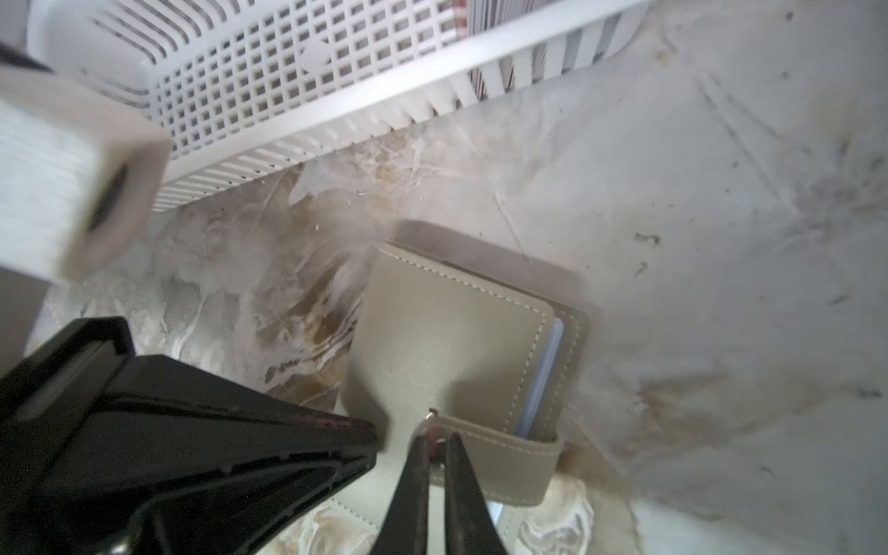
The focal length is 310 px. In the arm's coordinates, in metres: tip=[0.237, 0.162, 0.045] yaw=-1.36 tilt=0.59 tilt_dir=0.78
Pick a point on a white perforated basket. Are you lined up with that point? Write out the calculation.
White perforated basket: at (269, 83)
Going straight down, the gripper lands at: (440, 452)
Offset right in the image ≈ -0.096 m
Offset up in the image ≈ 0.138 m
Image right, in the arm's axes = (cos(yaw), sin(yaw)) = (cos(-1.36), sin(-1.36)) = (0.209, -0.978)
Image up, in the arm's axes = (-sin(yaw), cos(yaw)) = (0.978, 0.209)
Move = offset right · image right + offset up · image up = -0.096 · (0.209, -0.978) + 0.138 · (0.978, 0.209) = (0.115, 0.123) m
Goal = tip + move = (0.237, 0.162) + (0.115, 0.123) = (0.352, 0.285) m
Length of the move = √(0.115² + 0.123²) = 0.168 m
Lined up (within 0.02 m)? 0.168 ≥ 0.02, so no
